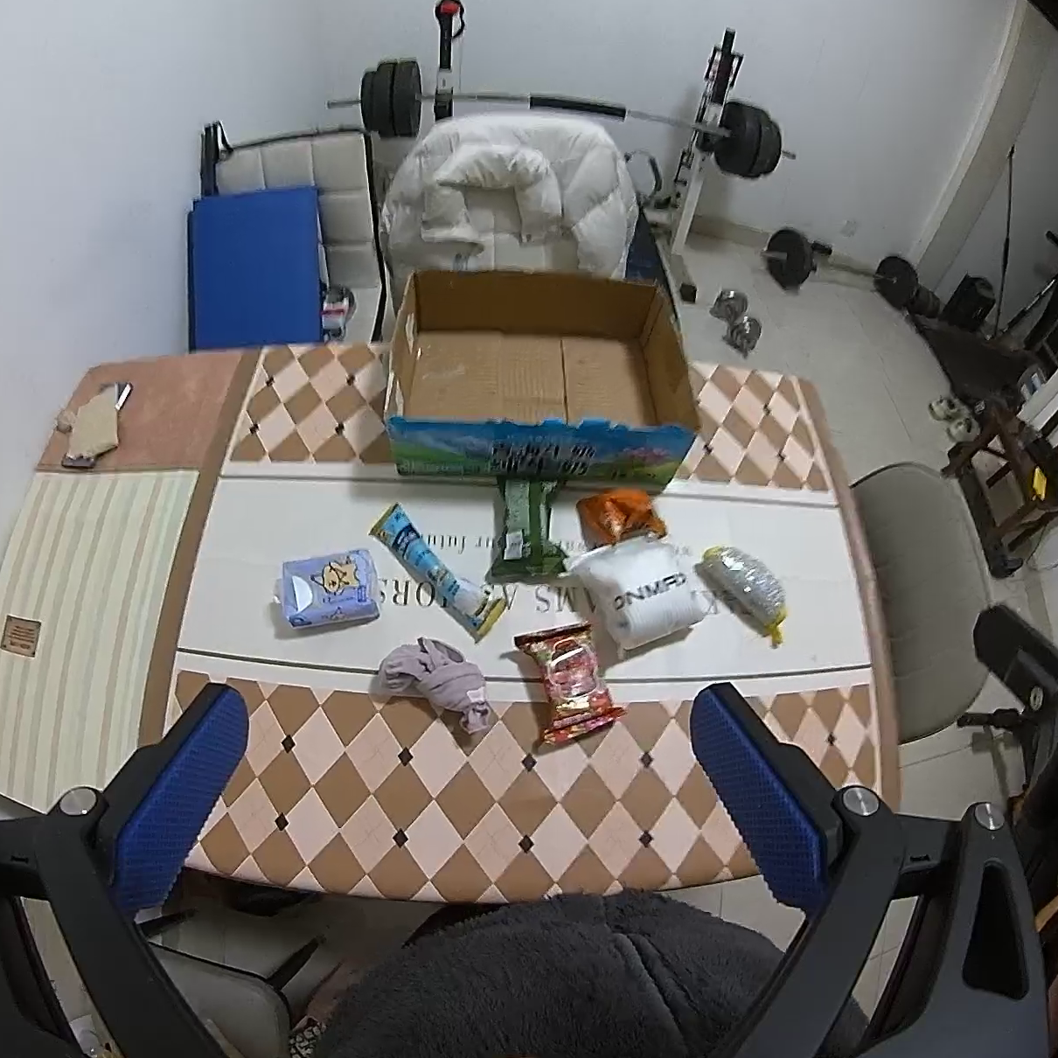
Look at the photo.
Pick right or left: where is the blue tissue pack relative to the red snack packet located at x=570, y=674 in the photo?
a. left
b. right
a.
For a robot that picked up the orange packet located at x=620, y=517, which way would it carry it to reach the blue tube-shaped sachet, left or right in the frame?
a. right
b. left
b.
In the image, should the red snack packet located at x=570, y=674 move up or down to reach the cardboard box located at x=539, y=453?
a. up
b. down
a.
Moving the crumpled mauve cloth located at x=436, y=680 toward the cardboard box located at x=539, y=453: up or down, as seen in the picture?
a. up
b. down
a.
Which direction, right or left, gets the white pouch over to the crumpled mauve cloth located at x=436, y=680?
a. right
b. left
b.
Does the blue tissue pack measure less than 3 cm in width?
a. No
b. Yes
a.
In camera terms, the target is the green packet located at x=526, y=523: what left/right, up/down and forward/back move should the white pouch located at x=642, y=593 make to get there?
a. right 11 cm, up 7 cm and forward 6 cm
b. right 11 cm, down 7 cm and forward 6 cm
c. left 11 cm, up 7 cm and forward 6 cm
d. left 11 cm, down 7 cm and forward 6 cm
c.
